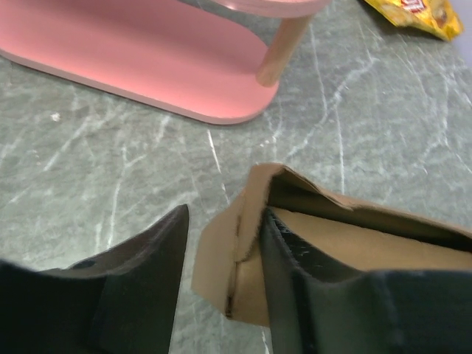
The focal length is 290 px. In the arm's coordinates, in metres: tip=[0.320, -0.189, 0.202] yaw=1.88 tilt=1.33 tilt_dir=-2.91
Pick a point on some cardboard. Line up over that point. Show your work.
Cardboard: pixel (389, 239)
Where the gripper would land: (182, 264)
Error right in the picture ≈ 0.101 m
Error up in the picture ≈ -0.007 m, after correcting for the viewing angle (in raw pixels, the point is above the landing spot)
Picture right, in the arm's axes = (cos(yaw), sin(yaw)) = (cos(1.88), sin(1.88)) = (-0.304, 0.953)
Picture up, in the arm's axes = (-sin(yaw), cos(yaw)) = (-0.953, -0.304)
Move = error right × picture right + error up × picture up = 0.101 × (-0.304, 0.953) + (-0.007) × (-0.953, -0.304) = (-0.024, 0.098) m
Goal = tip + move = (0.320, -0.189) + (-0.024, 0.098) = (0.296, -0.091) m
Distance to move = √((-0.024)² + 0.098²) = 0.101 m
Lined up already (within 0.02 m)? 0.101 ≥ 0.02, so no
